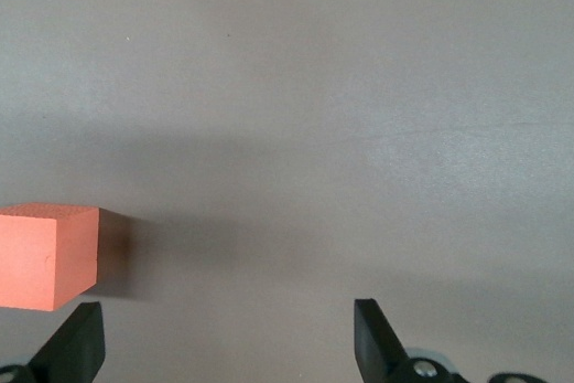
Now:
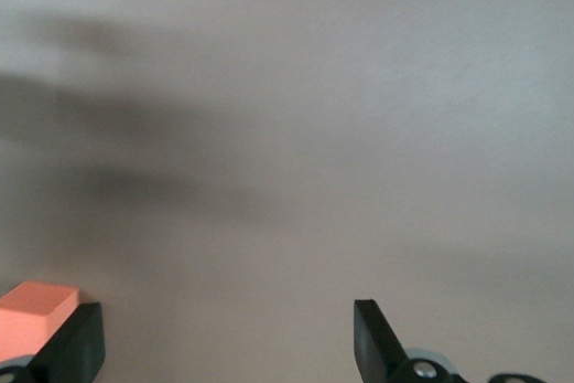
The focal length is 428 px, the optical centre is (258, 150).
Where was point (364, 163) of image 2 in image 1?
[350, 371]
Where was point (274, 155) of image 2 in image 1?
[236, 357]
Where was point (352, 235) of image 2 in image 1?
out of view
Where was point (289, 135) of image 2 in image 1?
[254, 333]
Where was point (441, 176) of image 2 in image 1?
out of view
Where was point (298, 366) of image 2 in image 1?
out of view
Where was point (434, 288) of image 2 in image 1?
out of view
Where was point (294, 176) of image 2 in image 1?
out of view
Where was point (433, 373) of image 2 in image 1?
on the gripper
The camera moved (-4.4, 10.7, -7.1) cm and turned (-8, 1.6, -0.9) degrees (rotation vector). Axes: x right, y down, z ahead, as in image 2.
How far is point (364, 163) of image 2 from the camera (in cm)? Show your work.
Match in image 1: (350, 371)
Lens distortion: small
Corrected for the turn = (350, 371) rotated by (8, -1.6, 0.9) degrees = (330, 300)
Parallax in y = 300 - 163 = 137 px
Pixels from centre = 300 - 150 = 150 px
Depth = (focal length * move down - pixels from centre * move ahead) / parallax = (428 * 10.7 - 150 * (-7.1)) / 137 = (4579.6 - (-1065)) / 137 = 5644.6 / 137 = 41.2 cm
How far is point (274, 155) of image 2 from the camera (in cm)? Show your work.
Match in image 1: (236, 357)
Lens distortion: small
Corrected for the turn = (236, 357) rotated by (8, -1.6, 0.9) degrees = (223, 287)
Parallax in y = 287 - 155 = 132 px
Pixels from centre = 287 - 150 = 137 px
Depth = (focal length * move down - pixels from centre * move ahead) / parallax = (428 * 10.7 - 137 * (-7.1)) / 132 = (4579.6 - (-972.7)) / 132 = 5552.3 / 132 = 42.1 cm
